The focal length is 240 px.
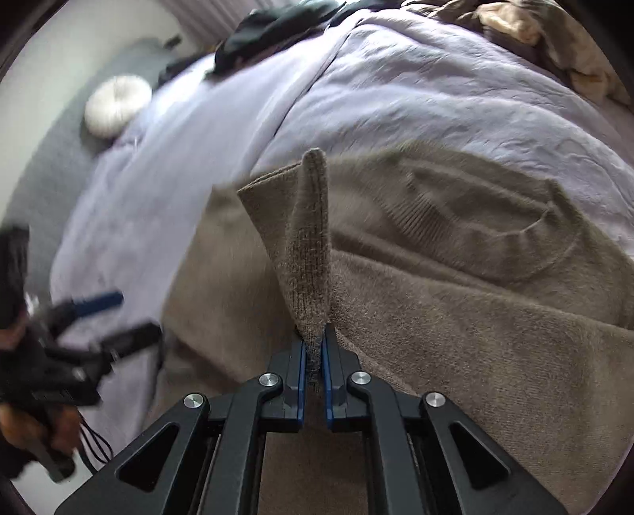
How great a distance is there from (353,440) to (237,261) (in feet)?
0.467

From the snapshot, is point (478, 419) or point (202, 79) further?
point (202, 79)

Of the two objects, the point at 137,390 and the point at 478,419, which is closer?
the point at 478,419

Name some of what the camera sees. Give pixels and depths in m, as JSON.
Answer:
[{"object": "sweater", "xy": [474, 309], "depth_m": 0.097}]

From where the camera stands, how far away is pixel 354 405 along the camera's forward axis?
2.61 inches

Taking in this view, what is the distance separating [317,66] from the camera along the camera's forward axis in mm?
277

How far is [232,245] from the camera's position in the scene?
187 mm

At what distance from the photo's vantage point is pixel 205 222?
21.7 cm

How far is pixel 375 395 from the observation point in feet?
0.216

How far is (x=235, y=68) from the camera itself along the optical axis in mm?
400

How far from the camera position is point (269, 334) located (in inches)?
5.76

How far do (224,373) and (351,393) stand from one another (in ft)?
0.376

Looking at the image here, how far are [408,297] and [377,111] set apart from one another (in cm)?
16.5

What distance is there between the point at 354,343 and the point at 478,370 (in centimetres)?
6.4

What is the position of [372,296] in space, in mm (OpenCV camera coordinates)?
(32, 13, 124)

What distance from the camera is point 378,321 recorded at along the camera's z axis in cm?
11.7

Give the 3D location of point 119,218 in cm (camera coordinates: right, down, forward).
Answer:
(-34.8, -9.4, 33.6)

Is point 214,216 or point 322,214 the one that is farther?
point 214,216
